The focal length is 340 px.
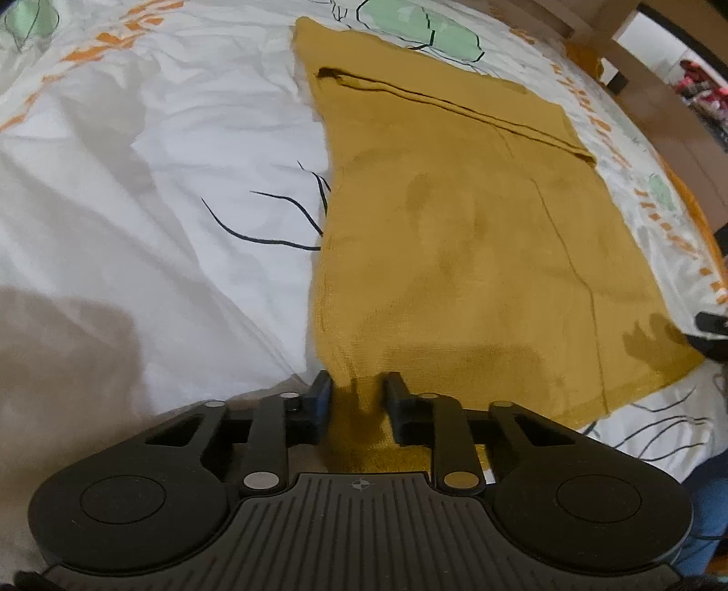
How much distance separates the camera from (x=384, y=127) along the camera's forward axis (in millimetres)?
234

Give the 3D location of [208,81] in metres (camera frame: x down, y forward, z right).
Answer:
(-0.178, 0.208, -0.121)

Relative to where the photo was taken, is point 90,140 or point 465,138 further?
point 465,138

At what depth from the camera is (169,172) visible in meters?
0.158

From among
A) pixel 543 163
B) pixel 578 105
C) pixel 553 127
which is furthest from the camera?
pixel 578 105

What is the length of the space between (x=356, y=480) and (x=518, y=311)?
0.533 feet

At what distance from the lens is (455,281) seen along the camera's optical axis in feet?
0.594

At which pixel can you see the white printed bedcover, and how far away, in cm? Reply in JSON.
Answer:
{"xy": [136, 181], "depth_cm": 13.1}

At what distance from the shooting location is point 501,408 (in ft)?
0.302

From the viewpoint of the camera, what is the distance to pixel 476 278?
0.188 metres

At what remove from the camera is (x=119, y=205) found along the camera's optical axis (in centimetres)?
11.2

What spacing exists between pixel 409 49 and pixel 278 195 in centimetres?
34.2

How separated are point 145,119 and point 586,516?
0.278 metres

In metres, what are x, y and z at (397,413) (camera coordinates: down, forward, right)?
(0.034, 0.103, 0.012)

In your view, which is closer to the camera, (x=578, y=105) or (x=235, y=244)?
(x=235, y=244)

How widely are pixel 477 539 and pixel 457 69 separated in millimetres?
475

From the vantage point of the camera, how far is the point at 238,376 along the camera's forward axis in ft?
0.370

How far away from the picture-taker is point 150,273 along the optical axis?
0.359 ft
